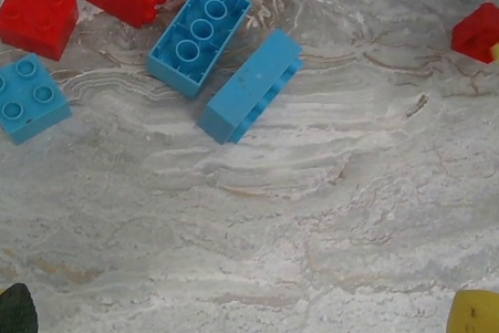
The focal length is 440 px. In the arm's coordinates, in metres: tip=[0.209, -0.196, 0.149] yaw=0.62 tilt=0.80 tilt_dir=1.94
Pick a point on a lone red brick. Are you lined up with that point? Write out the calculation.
Lone red brick: at (484, 31)
Where the gripper would land if lowered straight down: (170, 304)
Error right in the image ≈ 0.198 m
Error up in the image ≈ 0.172 m
Image right, in the arm's axes = (cos(yaw), sin(yaw)) = (cos(0.62), sin(0.62)) = (0.814, 0.581)
Image up, in the arm's axes = (-sin(yaw), cos(yaw)) = (-0.581, 0.814)
Move = error right × image right + error up × image up = 0.198 × (0.814, 0.581) + 0.172 × (-0.581, 0.814) = (0.061, 0.255) m
Target = tip + move = (0.209, -0.196) + (0.061, 0.255) = (0.270, 0.059) m
Distance to move = √(0.061² + 0.255²) = 0.262 m
Lined up (within 0.02 m)? 0.262 ≥ 0.02, so no
